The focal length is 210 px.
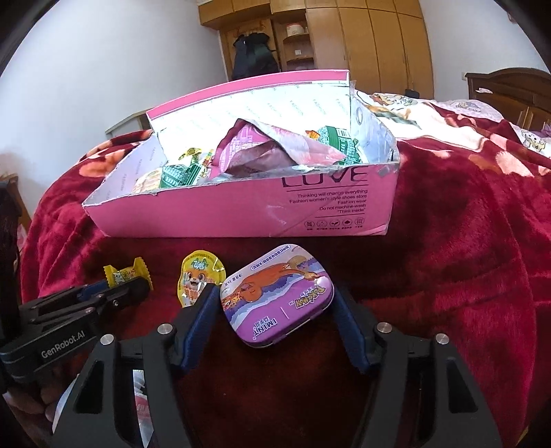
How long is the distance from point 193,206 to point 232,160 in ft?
0.15

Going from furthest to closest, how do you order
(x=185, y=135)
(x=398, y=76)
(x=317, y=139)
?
(x=398, y=76) > (x=185, y=135) > (x=317, y=139)

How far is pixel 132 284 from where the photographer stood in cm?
13.4

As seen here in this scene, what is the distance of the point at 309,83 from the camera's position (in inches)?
7.48

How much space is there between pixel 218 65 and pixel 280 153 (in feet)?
11.74

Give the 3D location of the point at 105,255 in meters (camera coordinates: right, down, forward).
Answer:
(-0.177, 0.025, 0.166)

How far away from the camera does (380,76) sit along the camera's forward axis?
189.8 centimetres

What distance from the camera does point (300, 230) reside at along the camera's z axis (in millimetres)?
130

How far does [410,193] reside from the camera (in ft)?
0.46

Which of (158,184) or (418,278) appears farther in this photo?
(158,184)

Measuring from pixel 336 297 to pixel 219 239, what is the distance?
0.289 ft

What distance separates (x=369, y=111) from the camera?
0.16 m

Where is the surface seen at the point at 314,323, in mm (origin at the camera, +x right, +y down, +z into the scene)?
(20, 48, 103)

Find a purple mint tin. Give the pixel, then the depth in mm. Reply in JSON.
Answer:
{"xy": [277, 295], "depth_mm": 105}

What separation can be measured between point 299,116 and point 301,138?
150 mm

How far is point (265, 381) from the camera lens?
0.08 meters

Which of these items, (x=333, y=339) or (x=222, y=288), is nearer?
(x=333, y=339)

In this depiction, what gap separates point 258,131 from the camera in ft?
0.30
